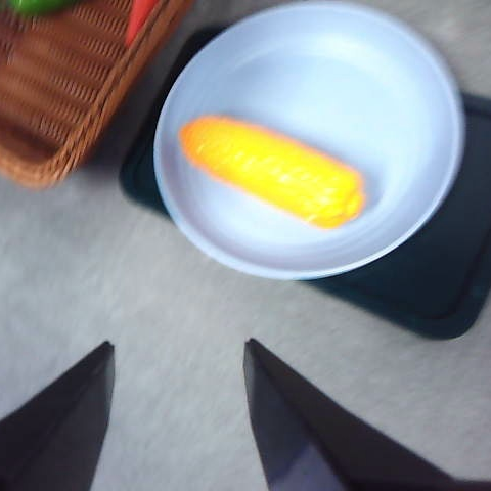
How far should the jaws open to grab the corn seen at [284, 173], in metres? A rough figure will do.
0.04 m
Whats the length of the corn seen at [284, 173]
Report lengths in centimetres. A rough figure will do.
14 cm
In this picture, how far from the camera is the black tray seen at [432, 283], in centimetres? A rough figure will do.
30 cm
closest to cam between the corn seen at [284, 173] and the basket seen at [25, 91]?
the corn
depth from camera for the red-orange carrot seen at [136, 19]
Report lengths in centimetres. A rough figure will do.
36 cm
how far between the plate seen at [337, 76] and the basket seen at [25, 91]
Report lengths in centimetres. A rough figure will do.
27 cm
